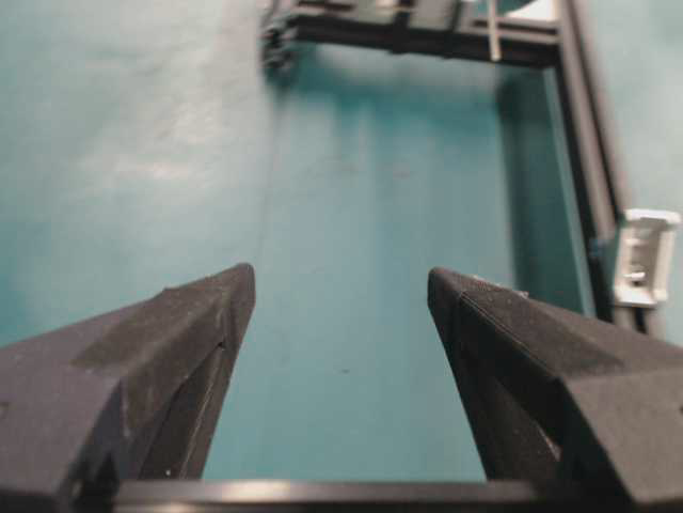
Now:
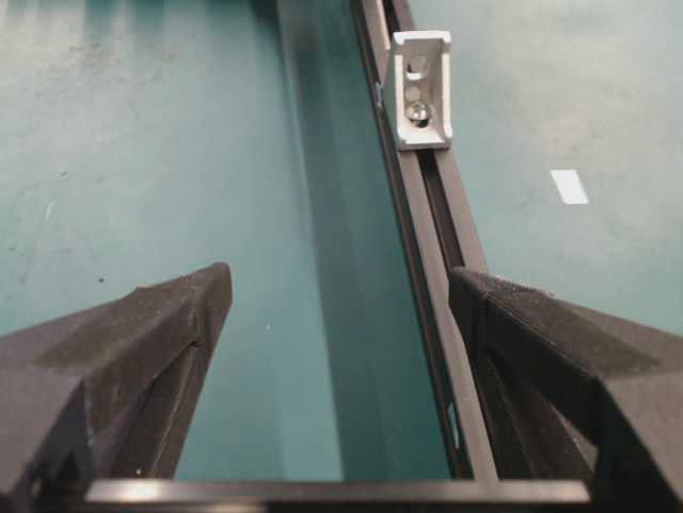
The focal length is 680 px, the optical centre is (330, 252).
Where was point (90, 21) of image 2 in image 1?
[337, 133]
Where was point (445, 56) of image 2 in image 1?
[667, 233]
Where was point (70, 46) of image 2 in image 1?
[321, 154]
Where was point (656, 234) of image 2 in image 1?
out of view
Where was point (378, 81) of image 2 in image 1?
[595, 237]
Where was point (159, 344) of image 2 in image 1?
on the gripper
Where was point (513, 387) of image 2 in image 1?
on the gripper
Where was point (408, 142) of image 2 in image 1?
[622, 300]
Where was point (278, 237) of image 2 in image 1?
hidden
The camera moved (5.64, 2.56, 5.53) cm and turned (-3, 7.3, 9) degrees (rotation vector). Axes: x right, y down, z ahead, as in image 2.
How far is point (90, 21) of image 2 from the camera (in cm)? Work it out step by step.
In image 1: (337, 133)
Lens distortion: small
With the camera's turn undone = (337, 133) rotated by (3, -7.3, -9) degrees = (228, 102)
Disparity in x = 228 - 90 = 138 px
Pixels from centre = 228 - 330 = -102 px
Depth = (focal length * move right - pixels from centre * move ahead) / disparity = (680 * 5.64 - (-102) * 5.53) / 138 = (3835.2 - (-564.06)) / 138 = 4399.26 / 138 = 31.9 cm
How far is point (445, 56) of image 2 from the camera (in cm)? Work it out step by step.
In image 1: (667, 233)
Lens distortion: small
With the camera's turn undone = (667, 233) rotated by (3, -7.3, -9) degrees = (557, 156)
Disparity in x = 557 - 445 = 112 px
Pixels from centre = 557 - 330 = 227 px
Depth = (focal length * move right - pixels from centre * move ahead) / disparity = (680 * 5.64 - 227 * 5.53) / 112 = (3835.2 - 1255.31) / 112 = 2579.89 / 112 = 23.0 cm
